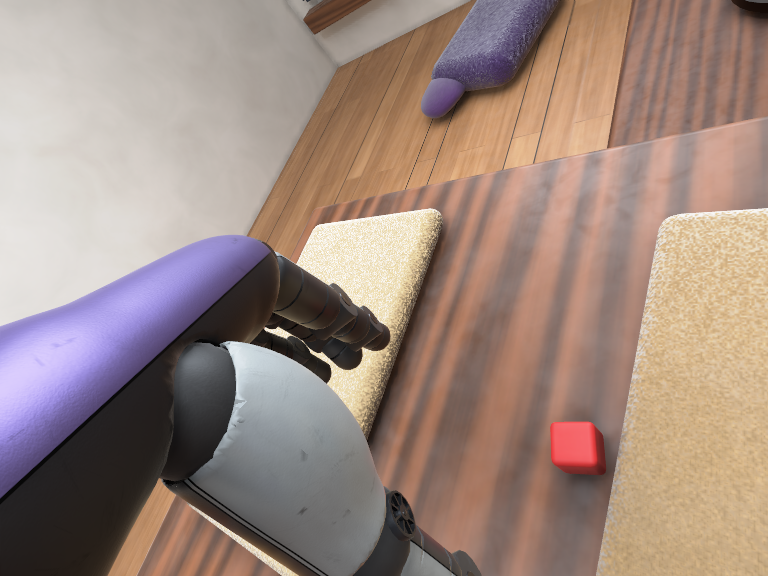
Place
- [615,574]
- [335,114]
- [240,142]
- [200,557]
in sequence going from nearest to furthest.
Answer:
[615,574] < [200,557] < [240,142] < [335,114]

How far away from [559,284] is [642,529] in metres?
0.23

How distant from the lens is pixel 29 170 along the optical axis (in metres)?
2.10

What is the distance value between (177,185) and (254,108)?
832 millimetres

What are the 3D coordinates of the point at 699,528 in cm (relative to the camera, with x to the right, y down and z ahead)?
(19.3, 14.7, 26.6)

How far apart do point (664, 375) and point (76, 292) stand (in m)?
2.63

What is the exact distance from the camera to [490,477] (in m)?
0.39

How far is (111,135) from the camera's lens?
2370 mm

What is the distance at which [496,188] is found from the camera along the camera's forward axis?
0.57m

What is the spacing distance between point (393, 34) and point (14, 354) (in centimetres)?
365.1

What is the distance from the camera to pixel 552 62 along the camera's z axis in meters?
1.99

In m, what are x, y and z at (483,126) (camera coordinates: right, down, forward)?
(0.469, -0.761, 2.043)

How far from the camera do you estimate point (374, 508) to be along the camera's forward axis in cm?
14.5

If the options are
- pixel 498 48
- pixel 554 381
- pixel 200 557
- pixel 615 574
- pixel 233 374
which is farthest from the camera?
pixel 498 48

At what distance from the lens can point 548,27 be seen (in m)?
2.15

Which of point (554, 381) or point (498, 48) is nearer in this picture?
point (554, 381)

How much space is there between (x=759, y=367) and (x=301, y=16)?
3821 mm

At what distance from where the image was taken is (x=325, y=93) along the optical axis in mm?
3505

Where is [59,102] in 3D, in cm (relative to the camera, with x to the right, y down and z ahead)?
(-164.4, -94.0, 219.6)

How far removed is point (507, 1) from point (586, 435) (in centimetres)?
242.3

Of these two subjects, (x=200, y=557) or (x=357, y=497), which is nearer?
(x=357, y=497)

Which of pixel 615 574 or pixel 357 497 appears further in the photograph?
pixel 615 574

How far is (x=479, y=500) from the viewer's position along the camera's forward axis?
383 mm
